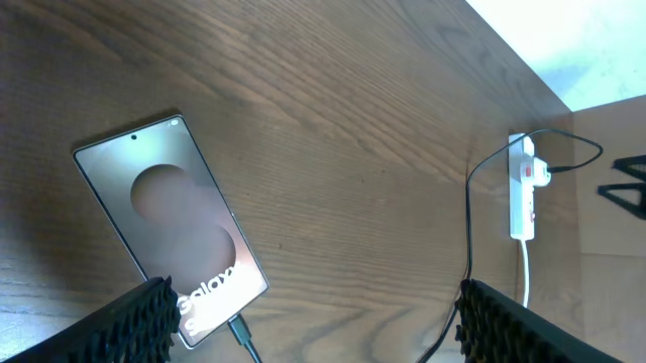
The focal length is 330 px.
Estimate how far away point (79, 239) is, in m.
0.210
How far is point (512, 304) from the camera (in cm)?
7.6
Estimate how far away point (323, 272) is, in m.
0.333
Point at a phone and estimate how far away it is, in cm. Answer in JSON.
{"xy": [144, 169], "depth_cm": 23.2}
